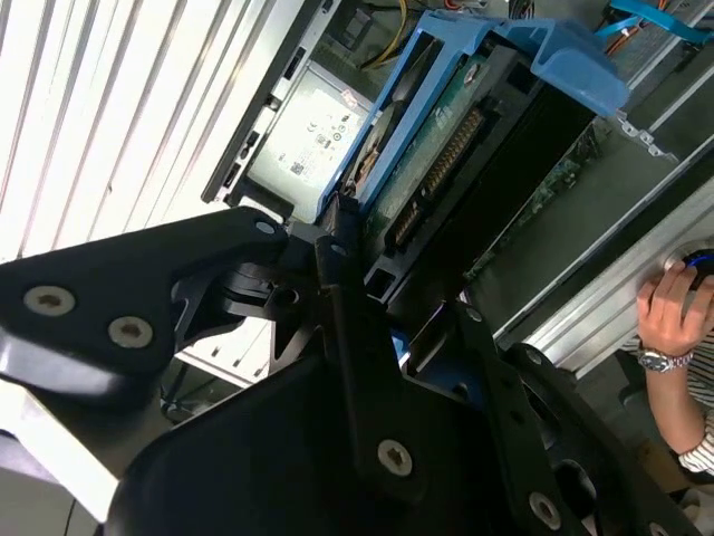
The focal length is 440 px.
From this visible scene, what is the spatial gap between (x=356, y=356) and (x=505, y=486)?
32 millimetres

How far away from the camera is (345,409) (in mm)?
70

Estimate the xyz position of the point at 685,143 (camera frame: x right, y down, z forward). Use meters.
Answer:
(0.295, -0.109, 0.390)

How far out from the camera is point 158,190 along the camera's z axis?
58.8 centimetres

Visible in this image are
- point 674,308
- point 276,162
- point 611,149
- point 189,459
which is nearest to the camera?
point 189,459

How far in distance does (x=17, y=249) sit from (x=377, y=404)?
761 mm

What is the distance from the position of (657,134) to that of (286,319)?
0.409 metres

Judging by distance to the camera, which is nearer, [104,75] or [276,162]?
[276,162]

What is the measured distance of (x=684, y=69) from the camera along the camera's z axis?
0.359 metres

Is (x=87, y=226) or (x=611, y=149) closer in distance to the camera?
(x=611, y=149)

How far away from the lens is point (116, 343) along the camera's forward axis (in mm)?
65

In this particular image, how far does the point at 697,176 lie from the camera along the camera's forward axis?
37.8 cm

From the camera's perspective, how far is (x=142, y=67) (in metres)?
0.507

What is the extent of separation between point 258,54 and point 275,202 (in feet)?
0.665

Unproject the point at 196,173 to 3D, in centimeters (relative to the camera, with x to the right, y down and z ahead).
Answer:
(-20.5, -12.0, 57.4)

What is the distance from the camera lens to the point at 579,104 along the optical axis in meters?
0.105

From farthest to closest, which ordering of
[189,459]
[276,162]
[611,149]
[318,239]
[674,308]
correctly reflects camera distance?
1. [674,308]
2. [611,149]
3. [276,162]
4. [318,239]
5. [189,459]

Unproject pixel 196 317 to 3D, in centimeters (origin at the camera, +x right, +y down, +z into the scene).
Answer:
(-3.6, 1.2, 9.9)

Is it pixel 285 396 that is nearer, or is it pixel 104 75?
pixel 285 396

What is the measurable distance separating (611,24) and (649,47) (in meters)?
0.069

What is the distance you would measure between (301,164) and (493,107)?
1.006ft

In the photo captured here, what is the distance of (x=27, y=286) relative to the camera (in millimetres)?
66

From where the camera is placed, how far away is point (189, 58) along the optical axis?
50.1cm
